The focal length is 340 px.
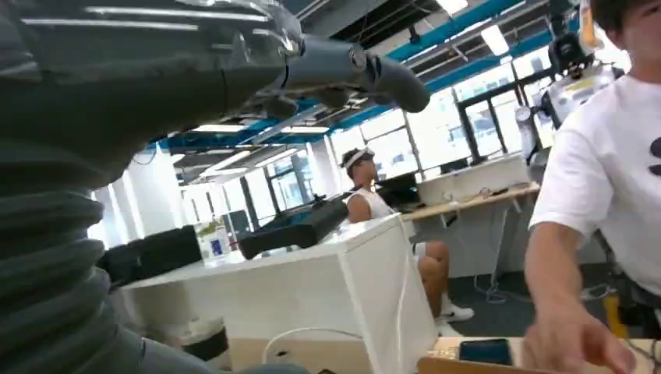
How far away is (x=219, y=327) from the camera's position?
63.8 cm

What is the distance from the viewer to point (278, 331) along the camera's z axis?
0.828m

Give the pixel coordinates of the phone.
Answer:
(485, 351)
